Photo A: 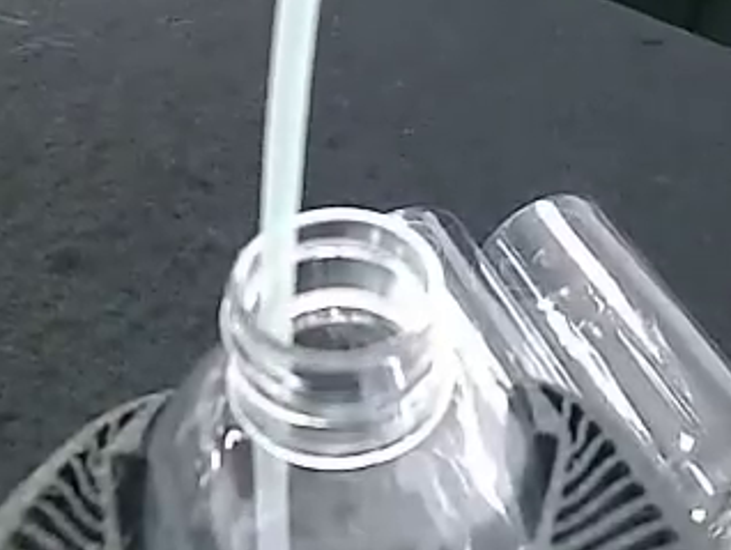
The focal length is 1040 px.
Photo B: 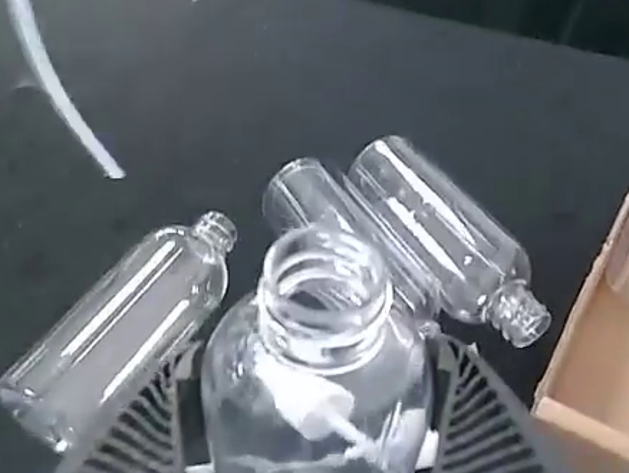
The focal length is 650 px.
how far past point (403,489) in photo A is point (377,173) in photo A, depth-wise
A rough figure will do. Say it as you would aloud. two hundred twenty-one millimetres
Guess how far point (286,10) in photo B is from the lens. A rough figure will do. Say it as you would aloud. four hundred twenty-nine millimetres
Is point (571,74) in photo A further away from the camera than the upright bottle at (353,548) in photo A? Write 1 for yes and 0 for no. 1
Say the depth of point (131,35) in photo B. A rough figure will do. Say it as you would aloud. four hundred fifteen millimetres
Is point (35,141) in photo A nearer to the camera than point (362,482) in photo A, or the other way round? point (362,482) in photo A
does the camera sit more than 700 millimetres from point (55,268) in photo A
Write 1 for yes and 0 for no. 0
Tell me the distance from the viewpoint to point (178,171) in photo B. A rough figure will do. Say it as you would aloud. three hundred thirty-two millimetres
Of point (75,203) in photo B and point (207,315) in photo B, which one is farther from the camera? point (75,203) in photo B
